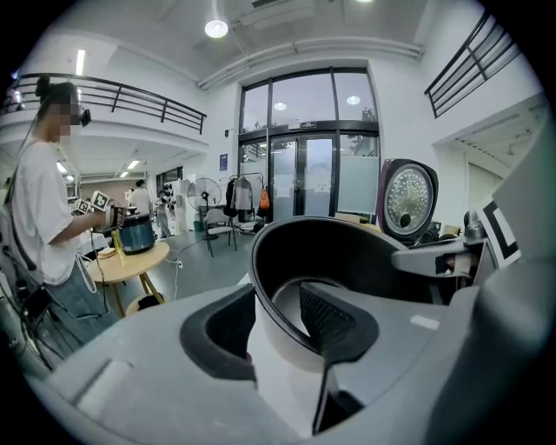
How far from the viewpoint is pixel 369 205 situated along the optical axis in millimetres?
2556

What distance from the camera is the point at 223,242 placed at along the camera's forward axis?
2.744 m

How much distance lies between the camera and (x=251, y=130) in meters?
3.201

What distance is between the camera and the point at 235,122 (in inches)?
122.52

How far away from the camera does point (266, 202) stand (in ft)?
9.509

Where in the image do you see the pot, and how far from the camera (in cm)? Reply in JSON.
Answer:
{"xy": [347, 262], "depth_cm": 16.7}

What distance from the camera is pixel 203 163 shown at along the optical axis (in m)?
3.662

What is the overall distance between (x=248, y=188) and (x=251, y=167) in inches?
26.18

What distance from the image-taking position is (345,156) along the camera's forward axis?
2533 mm

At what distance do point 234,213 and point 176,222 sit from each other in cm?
255.6

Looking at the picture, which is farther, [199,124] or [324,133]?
[199,124]

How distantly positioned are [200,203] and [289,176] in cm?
259.5

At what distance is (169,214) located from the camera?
4.336m

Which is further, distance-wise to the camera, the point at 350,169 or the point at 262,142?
the point at 262,142

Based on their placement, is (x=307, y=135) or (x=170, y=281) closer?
(x=170, y=281)

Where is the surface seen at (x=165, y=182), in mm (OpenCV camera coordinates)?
(-5600, -1945, 5243)

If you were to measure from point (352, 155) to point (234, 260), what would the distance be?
10.444 ft

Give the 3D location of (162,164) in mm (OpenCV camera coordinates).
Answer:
(-5123, -2518, 4485)
